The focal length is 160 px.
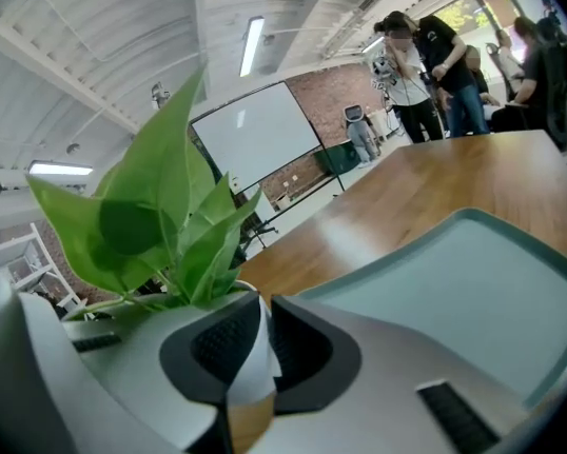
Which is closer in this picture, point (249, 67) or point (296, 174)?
point (249, 67)

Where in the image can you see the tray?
(477, 289)

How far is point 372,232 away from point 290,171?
121.17 inches

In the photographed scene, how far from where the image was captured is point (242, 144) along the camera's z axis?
1457 mm

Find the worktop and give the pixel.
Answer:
(435, 184)

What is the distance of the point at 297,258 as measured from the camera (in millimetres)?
360

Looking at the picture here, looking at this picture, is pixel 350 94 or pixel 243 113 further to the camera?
pixel 350 94

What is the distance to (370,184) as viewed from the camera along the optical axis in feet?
1.533

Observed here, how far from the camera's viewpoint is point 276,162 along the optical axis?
160.5cm

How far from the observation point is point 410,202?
0.306m

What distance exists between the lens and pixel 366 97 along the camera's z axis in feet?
10.931

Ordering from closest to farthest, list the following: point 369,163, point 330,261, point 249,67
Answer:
1. point 330,261
2. point 249,67
3. point 369,163

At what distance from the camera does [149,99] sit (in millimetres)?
1531

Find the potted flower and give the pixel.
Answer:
(155, 216)

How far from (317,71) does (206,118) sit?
3558 millimetres

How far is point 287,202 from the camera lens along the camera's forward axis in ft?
10.202

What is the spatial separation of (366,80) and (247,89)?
350.5 cm

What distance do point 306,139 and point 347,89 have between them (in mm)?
3273

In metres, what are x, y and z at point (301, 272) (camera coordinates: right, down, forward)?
(0.037, 0.090, 0.316)

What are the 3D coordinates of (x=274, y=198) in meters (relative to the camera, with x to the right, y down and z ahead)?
(-0.176, -0.572, 3.166)
